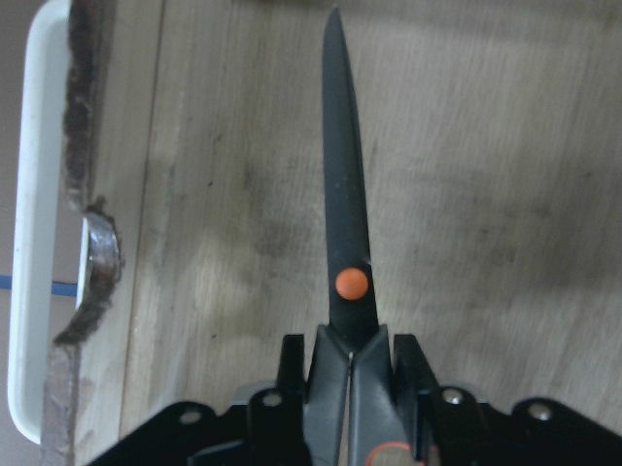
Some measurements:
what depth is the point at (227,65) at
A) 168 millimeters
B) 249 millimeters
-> A
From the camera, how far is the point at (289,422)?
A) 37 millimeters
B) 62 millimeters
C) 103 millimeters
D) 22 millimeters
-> C
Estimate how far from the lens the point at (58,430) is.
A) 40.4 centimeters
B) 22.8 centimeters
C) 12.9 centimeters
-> C
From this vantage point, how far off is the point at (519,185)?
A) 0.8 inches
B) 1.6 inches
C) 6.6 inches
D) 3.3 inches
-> C
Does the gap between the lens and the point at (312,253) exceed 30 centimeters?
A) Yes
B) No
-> B
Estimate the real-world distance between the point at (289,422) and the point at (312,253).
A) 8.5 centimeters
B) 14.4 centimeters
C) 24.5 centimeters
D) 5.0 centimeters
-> A
